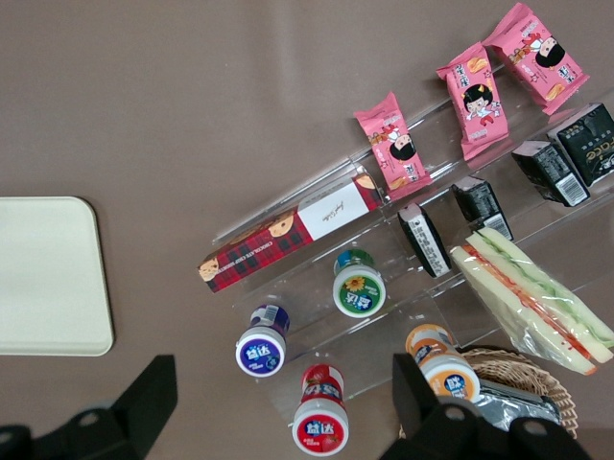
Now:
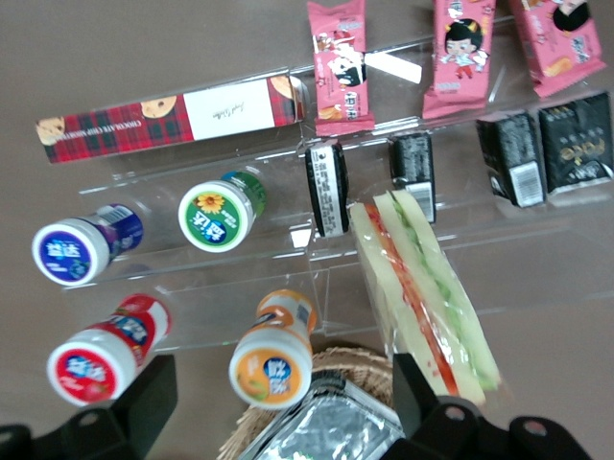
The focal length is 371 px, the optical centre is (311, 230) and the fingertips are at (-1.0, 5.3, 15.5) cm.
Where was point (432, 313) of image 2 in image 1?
[548, 307]
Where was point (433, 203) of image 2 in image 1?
[506, 226]
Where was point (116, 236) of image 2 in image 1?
[281, 329]
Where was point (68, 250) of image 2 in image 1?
[261, 351]
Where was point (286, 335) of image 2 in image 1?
[450, 357]
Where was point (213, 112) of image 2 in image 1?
[322, 217]
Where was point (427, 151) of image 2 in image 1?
[490, 193]
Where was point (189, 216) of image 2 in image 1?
[342, 298]
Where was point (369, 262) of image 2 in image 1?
[485, 286]
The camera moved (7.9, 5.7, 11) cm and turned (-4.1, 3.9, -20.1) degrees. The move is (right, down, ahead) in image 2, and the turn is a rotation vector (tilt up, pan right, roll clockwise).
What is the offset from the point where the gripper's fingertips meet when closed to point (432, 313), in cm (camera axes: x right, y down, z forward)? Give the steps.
Same point in image 1: (548, 307)
Lens distortion: too large to triangulate
Depth by eye ≈ 23.3 cm
Right of the camera = (x − centre x) × depth ÷ focal length = (432 − 311) × 23.3 ÷ 371 = 7.6 cm
Down from the camera = (y − centre y) × depth ÷ focal length = (313 − 230) × 23.3 ÷ 371 = 5.2 cm
Offset = (right, down, depth) − fingertips = (7.6, 5.2, 23.3) − (-1.0, 5.3, 15.5) = (8.6, -0.1, 7.8) cm
Would the fingertips close on that exact spot? no
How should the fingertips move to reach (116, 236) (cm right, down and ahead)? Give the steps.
Same point in image 1: (281, 329)
Lens distortion: small
With the camera's turn undone = (281, 329) rotated by (4.1, -3.9, 20.1) degrees = (229, 282)
Parallax in x = 229 − 116 = 113 px
Pixels from centre = 229 − 311 = -82 px
Depth = (focal length × move right − pixels from centre × move ahead) ÷ parallax = (371 × 7.9 − (-82) × 11) ÷ 113 = (2930.9 − (-902)) ÷ 113 = 3832.9 ÷ 113 = 33.9 cm
Right of the camera = (x − centre x) × depth ÷ focal length = (116 − 311) × 33.9 ÷ 371 = -17.8 cm
Down from the camera = (y − centre y) × depth ÷ focal length = (236 − 230) × 33.9 ÷ 371 = 0.5 cm
Offset = (right, down, depth) − fingertips = (-17.8, 0.5, 33.9) − (-1.0, 5.3, 15.5) = (-16.8, -4.8, 18.4) cm
Would the fingertips close on that exact spot? no
